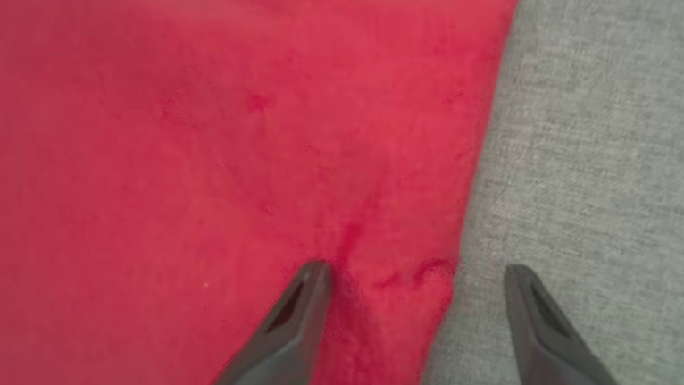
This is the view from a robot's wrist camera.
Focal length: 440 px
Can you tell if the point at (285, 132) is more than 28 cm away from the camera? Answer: No.
